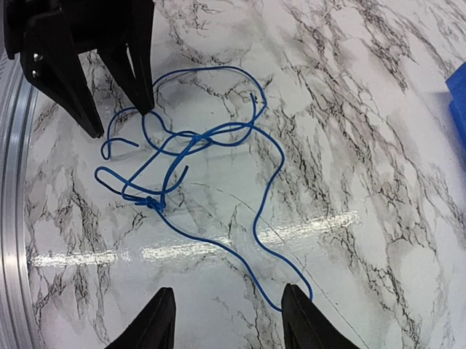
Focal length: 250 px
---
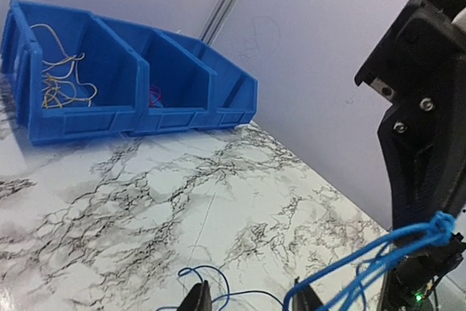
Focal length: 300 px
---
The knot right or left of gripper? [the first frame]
Left
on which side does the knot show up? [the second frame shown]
Right
